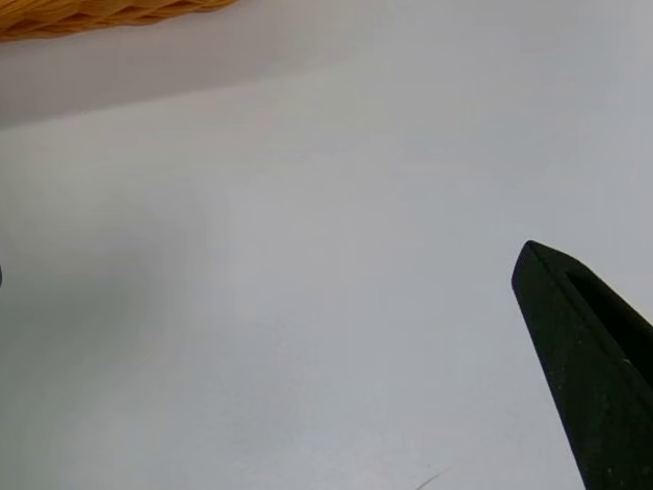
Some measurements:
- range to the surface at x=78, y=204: 30.7 centimeters.
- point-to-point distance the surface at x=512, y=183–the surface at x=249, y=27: 15.4 centimeters.
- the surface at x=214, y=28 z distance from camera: 34.5 centimeters.
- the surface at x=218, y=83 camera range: 33.8 centimeters.
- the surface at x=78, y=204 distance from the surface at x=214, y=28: 11.4 centimeters.
